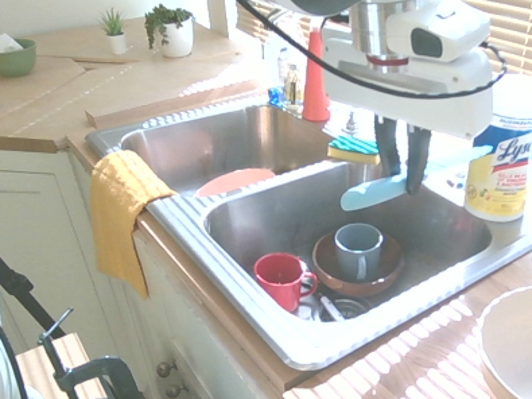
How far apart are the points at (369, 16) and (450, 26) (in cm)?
7.3
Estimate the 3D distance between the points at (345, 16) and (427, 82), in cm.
11.8
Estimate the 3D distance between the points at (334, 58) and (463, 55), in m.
0.158
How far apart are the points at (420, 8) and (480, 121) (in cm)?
11.3
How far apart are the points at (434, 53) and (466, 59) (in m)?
0.030
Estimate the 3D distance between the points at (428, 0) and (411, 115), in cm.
10.9
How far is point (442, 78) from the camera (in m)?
0.487
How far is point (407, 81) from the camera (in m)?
0.518
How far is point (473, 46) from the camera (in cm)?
46.1
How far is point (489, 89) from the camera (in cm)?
48.4
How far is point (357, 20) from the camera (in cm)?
48.3
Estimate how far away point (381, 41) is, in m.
0.478
